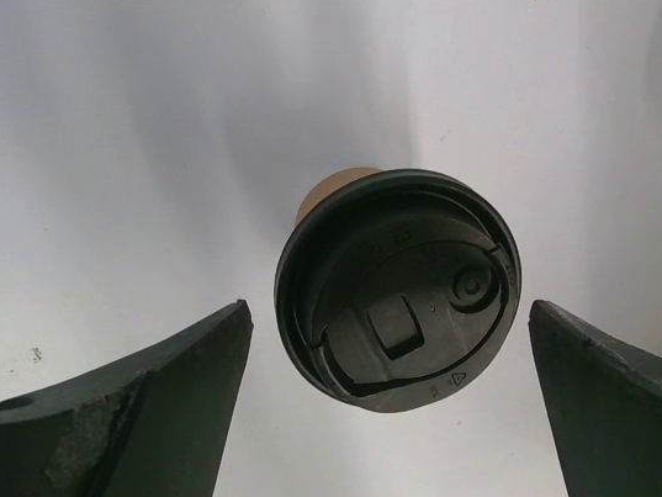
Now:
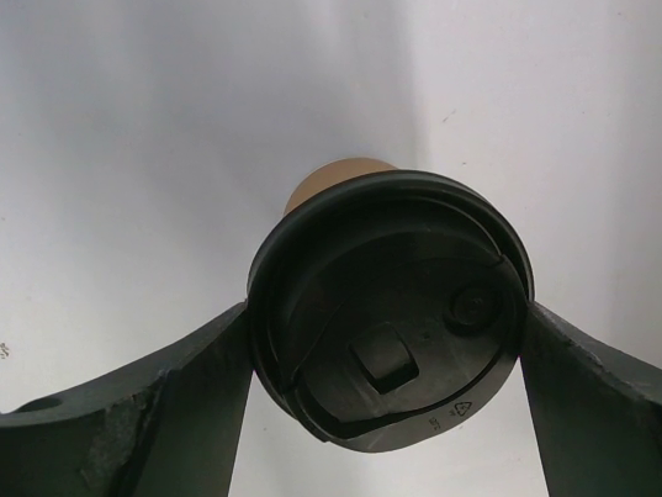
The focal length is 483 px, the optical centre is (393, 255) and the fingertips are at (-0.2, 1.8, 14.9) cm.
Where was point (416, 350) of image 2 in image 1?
[423, 322]
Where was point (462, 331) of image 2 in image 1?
[463, 307]
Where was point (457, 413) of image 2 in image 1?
[454, 383]
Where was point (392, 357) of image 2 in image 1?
[402, 327]
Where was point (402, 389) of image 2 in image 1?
[409, 356]
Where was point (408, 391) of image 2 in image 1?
[414, 359]
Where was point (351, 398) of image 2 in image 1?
[365, 362]
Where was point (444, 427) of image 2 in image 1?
[441, 394]
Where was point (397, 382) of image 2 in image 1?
[405, 350]
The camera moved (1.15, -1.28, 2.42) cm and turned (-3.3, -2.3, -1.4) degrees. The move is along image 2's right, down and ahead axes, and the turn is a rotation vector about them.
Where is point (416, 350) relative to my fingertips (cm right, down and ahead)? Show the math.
Match in image 1: (423, 322)
Lens distortion: small
Corrected for the turn = (423, 322) rotated by (3.3, 2.3, 1.4) degrees = (441, 295)
Shift in y = 295 - 350 = -55 px
Pixels from centre = 295 - 255 = 40 px
Depth = (focal length · move down - pixels from centre · move ahead) / shift = (483 · (-1.28) - 40 · 2.42) / (-55) = (-618.24 - 96.8) / (-55) = -715.04 / (-55) = 13.0 cm
Right of the camera = (x - centre x) · depth / focal length = (416 - 393) · 13.0 / 483 = 0.6 cm
Down from the camera = (y - centre y) · depth / focal length = (350 - 255) · 13.0 / 483 = 2.6 cm
Offset = (right, down, depth) - fingertips = (0.6, 2.6, 13.0) - (-0.2, 1.8, 14.9) = (0.8, 0.8, -1.9) cm
Would closing now pinch that exact spot? yes
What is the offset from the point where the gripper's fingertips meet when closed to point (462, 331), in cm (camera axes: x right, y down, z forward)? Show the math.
Match in image 1: (463, 307)
Lens distortion: small
Corrected for the turn = (463, 307) rotated by (3.3, 2.3, 1.4) degrees = (482, 281)
Shift in y = 281 - 331 = -50 px
Pixels from centre = 281 - 255 = 26 px
Depth = (focal length · move down - pixels from centre · move ahead) / shift = (483 · (-1.28) - 26 · 2.42) / (-50) = (-618.24 - 62.92) / (-50) = -681.16 / (-50) = 13.6 cm
Right of the camera = (x - centre x) · depth / focal length = (462 - 393) · 13.6 / 483 = 1.9 cm
Down from the camera = (y - centre y) · depth / focal length = (331 - 255) · 13.6 / 483 = 2.1 cm
Offset = (right, down, depth) - fingertips = (1.9, 2.1, 13.6) - (-0.2, 1.8, 14.9) = (2.1, 0.3, -1.3) cm
Would closing now pinch that exact spot? maybe
